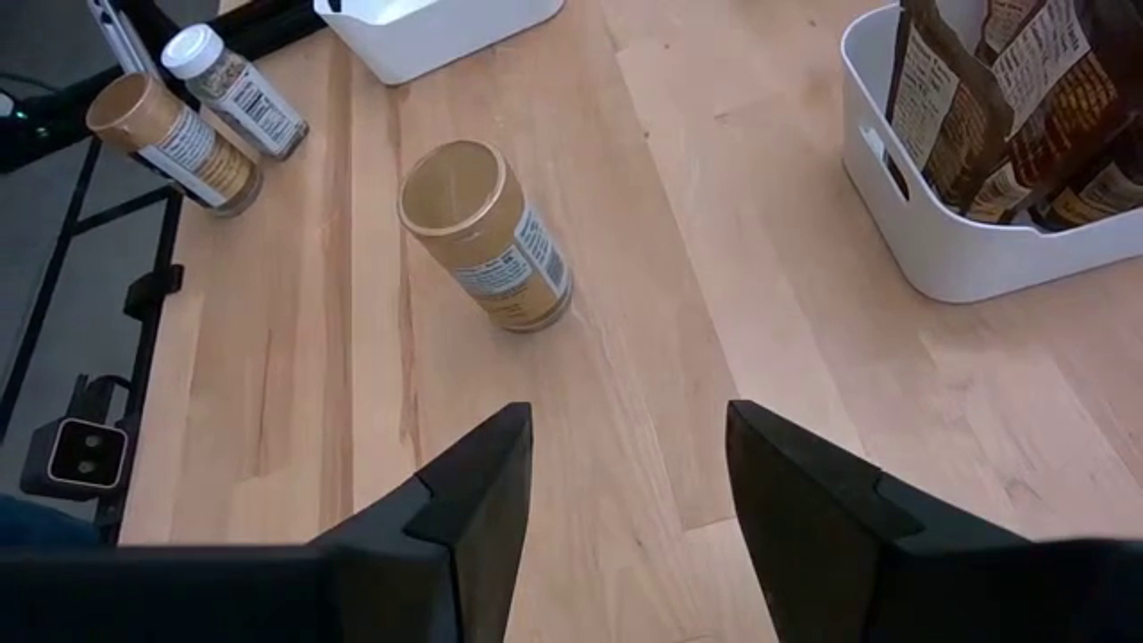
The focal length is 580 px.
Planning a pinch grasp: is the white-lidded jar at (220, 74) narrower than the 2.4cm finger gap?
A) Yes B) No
B)
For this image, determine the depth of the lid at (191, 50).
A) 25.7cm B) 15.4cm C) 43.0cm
C)
